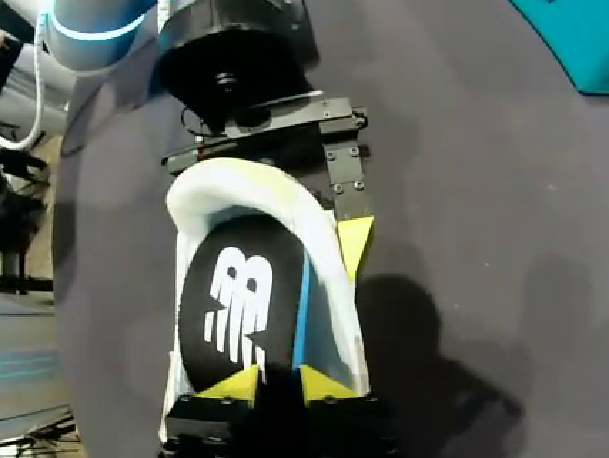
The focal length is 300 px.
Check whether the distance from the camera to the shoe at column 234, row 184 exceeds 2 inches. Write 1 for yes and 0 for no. 1
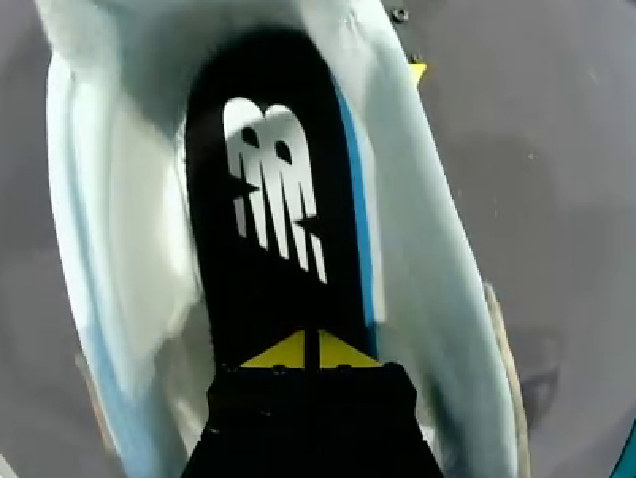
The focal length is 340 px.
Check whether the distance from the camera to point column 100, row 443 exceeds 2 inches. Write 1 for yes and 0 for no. 1
